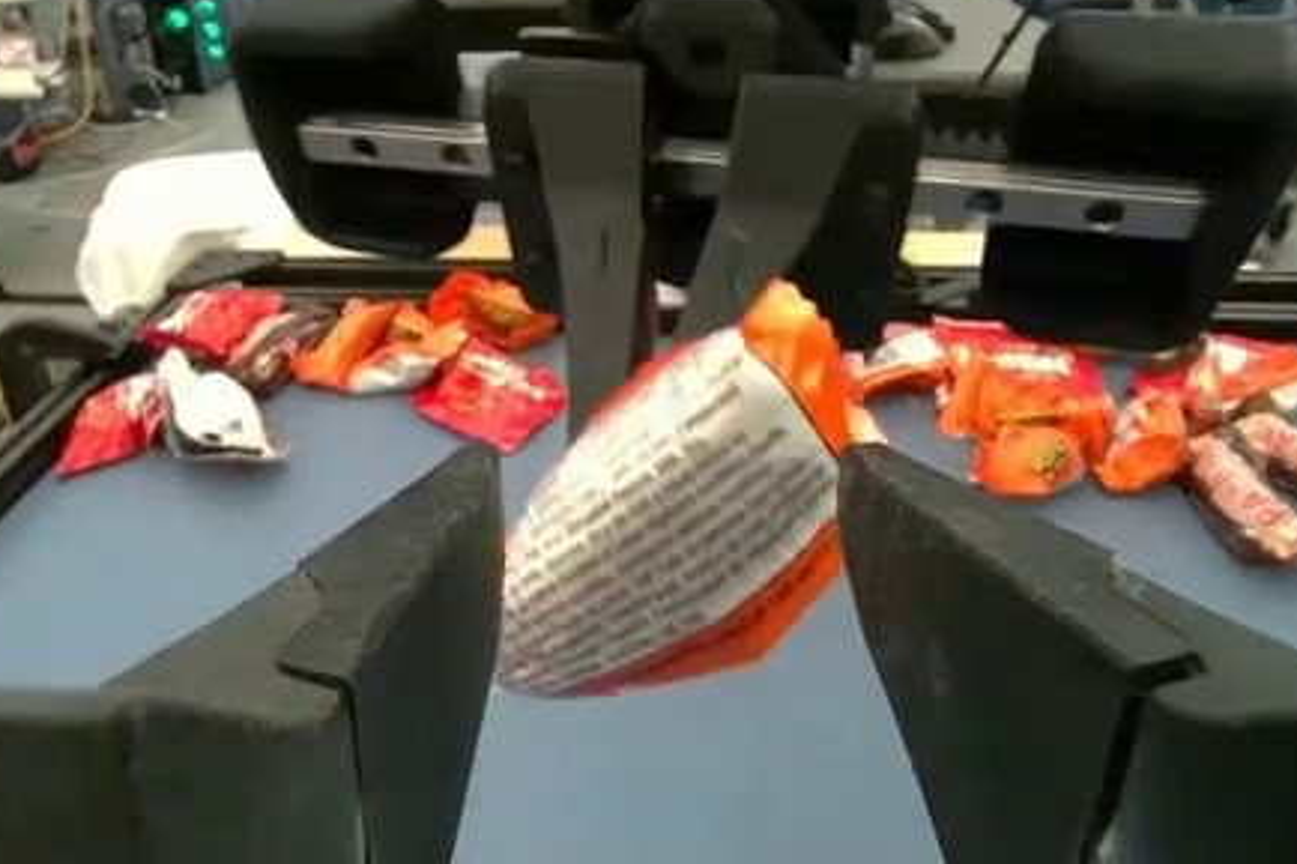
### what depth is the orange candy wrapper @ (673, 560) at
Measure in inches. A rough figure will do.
5

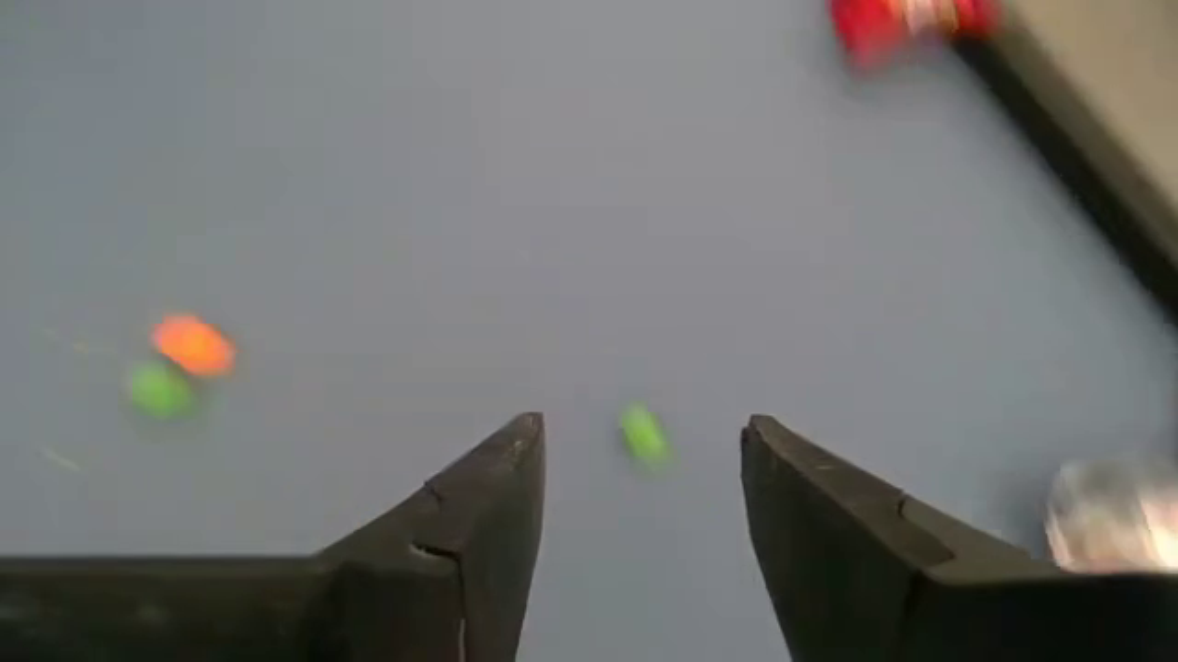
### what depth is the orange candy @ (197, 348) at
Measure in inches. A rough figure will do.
8

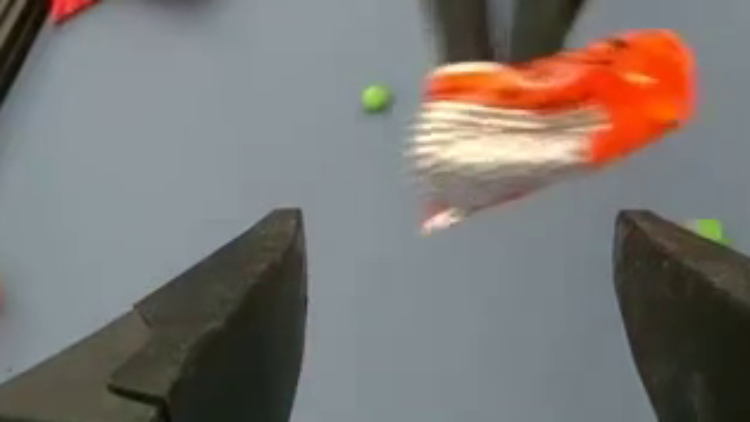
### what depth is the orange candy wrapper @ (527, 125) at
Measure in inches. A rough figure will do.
5

